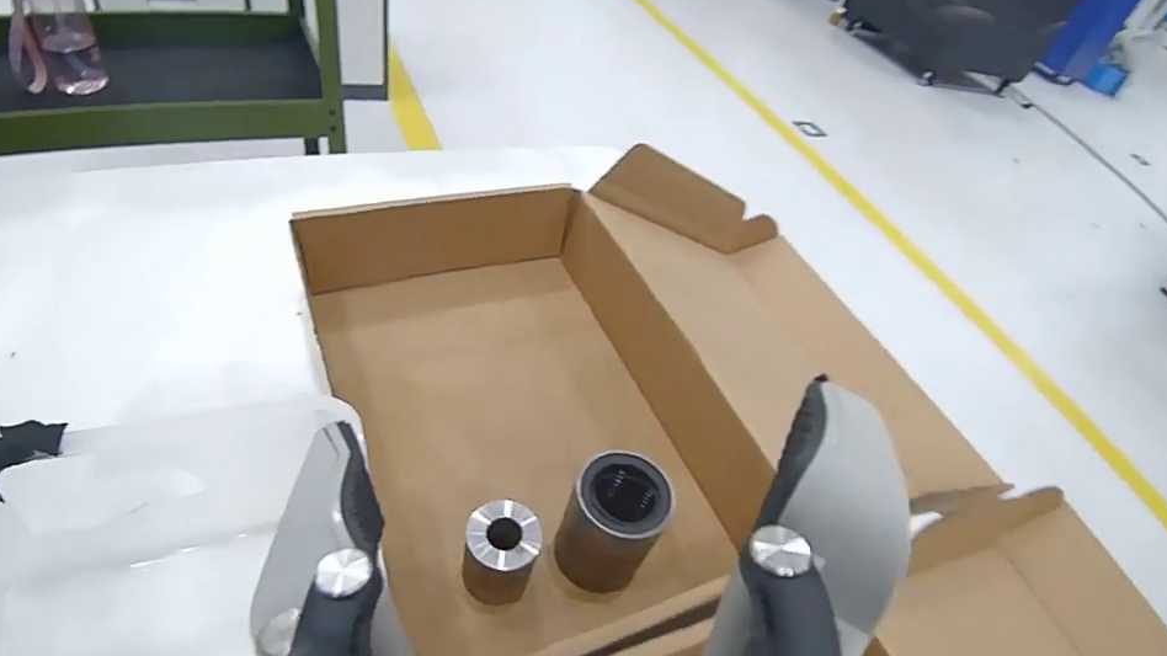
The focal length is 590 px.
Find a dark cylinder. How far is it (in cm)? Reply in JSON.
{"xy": [622, 500], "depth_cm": 32.1}
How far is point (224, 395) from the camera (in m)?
0.378
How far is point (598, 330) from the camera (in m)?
0.461
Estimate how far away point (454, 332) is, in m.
0.435
